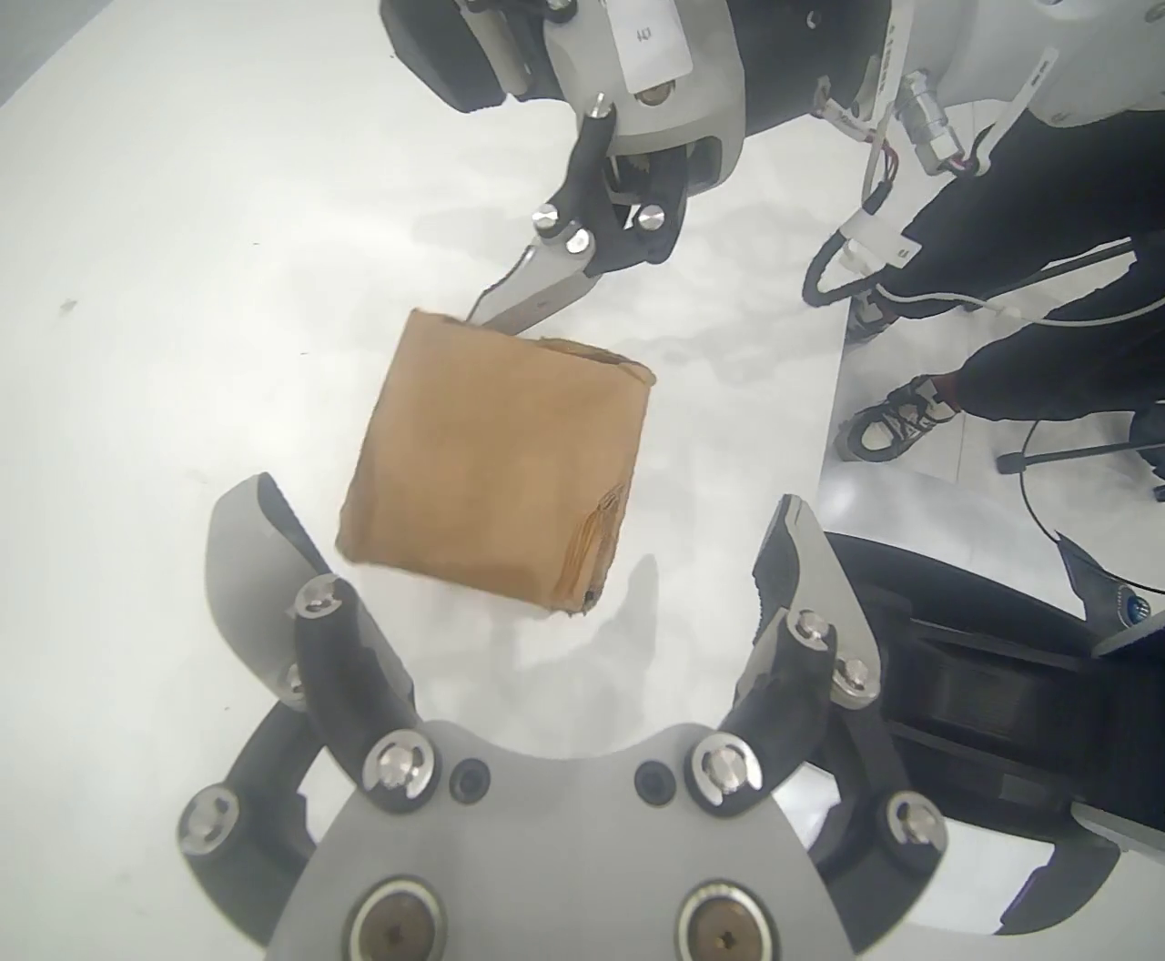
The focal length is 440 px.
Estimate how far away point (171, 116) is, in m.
0.252
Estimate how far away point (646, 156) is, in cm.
13.1
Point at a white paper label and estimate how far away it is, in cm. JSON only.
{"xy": [649, 31], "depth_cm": 11.9}
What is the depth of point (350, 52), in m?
0.277
